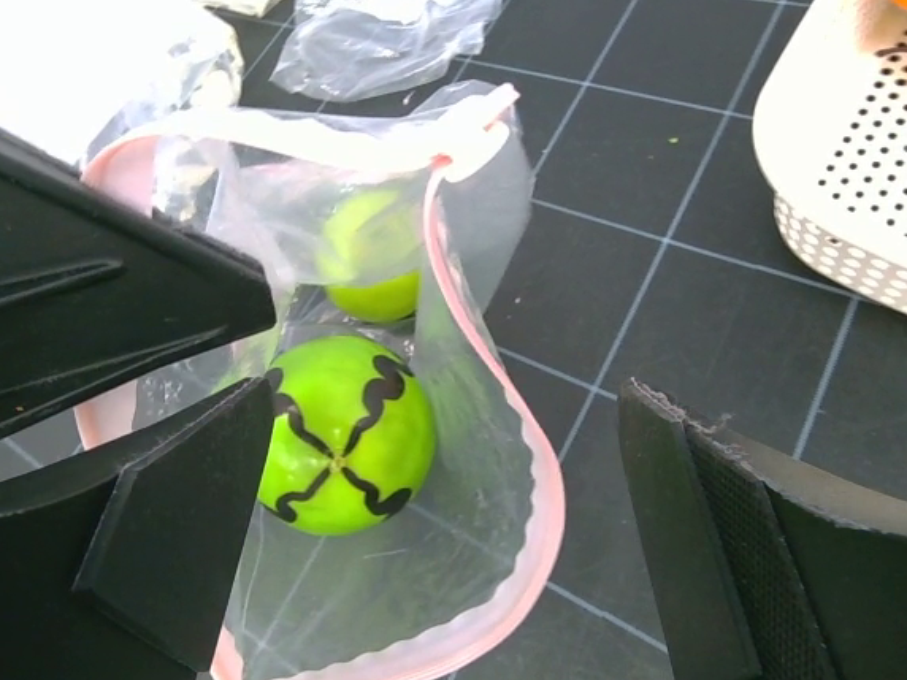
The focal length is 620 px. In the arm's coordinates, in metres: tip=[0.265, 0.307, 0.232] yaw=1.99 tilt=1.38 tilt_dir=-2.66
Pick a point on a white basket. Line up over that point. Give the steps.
White basket: pixel (853, 137)
Where the gripper would land: (561, 545)
Offset right in the picture ≈ 0.199 m
Offset up in the picture ≈ 0.228 m
Picture right, in the arm's axes = (cos(yaw), sin(yaw)) = (cos(1.99), sin(1.99)) = (-0.407, 0.913)
Picture up, in the arm's axes = (-sin(yaw), cos(yaw)) = (-0.913, -0.407)
Move = offset right × picture right + offset up × picture up = 0.199 × (-0.407, 0.913) + 0.228 × (-0.913, -0.407) = (-0.289, 0.089) m
Goal = tip + move = (0.265, 0.307) + (-0.289, 0.089) = (-0.024, 0.396) m
Distance to move = √((-0.289)² + 0.089²) = 0.302 m
Lined up already (within 0.02 m)? 0.302 ≥ 0.02, so no
